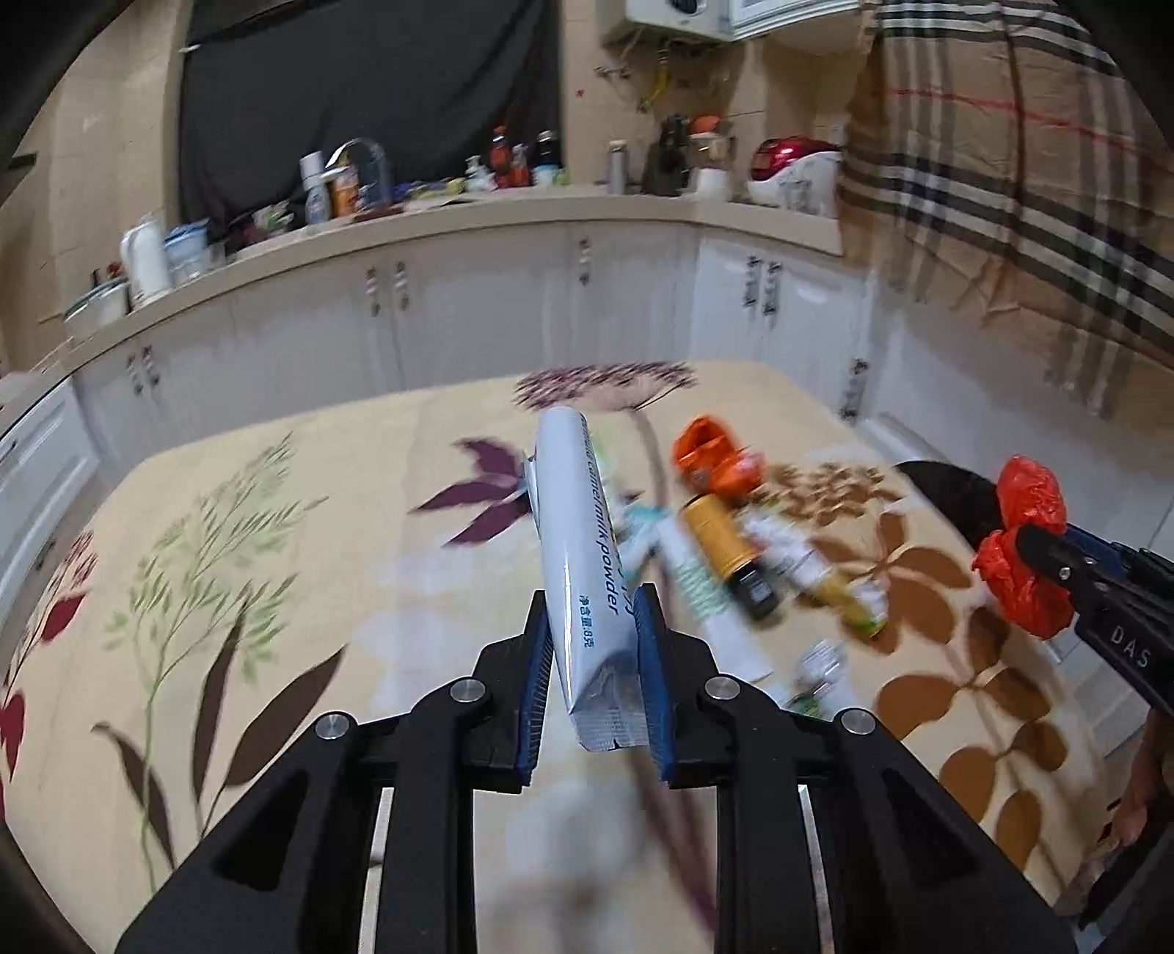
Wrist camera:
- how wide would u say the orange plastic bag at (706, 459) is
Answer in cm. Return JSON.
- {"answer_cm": 3.7}
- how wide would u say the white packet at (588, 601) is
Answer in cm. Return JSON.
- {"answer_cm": 2.0}
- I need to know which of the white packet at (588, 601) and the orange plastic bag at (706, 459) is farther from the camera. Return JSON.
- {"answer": "orange plastic bag"}
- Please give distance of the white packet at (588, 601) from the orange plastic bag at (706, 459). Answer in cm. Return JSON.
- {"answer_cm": 17.6}
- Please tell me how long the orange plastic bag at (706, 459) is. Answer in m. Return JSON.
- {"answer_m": 0.057}
